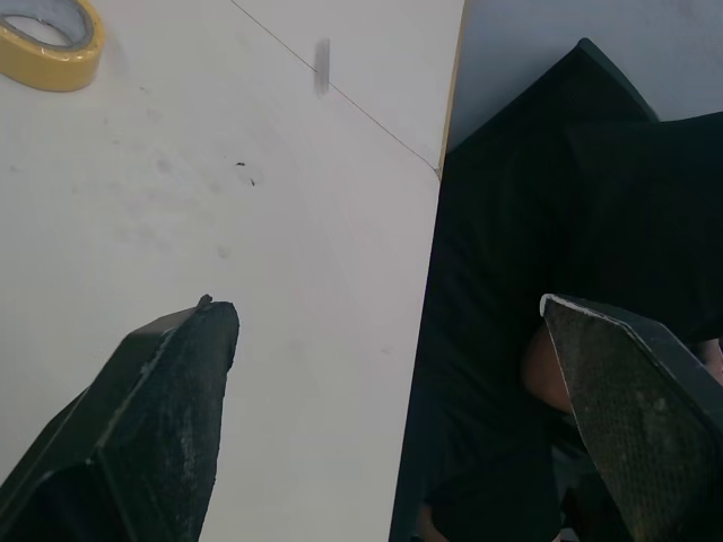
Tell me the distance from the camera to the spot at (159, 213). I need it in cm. 19.8
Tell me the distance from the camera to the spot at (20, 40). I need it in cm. 18.0
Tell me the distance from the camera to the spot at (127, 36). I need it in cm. 22.4
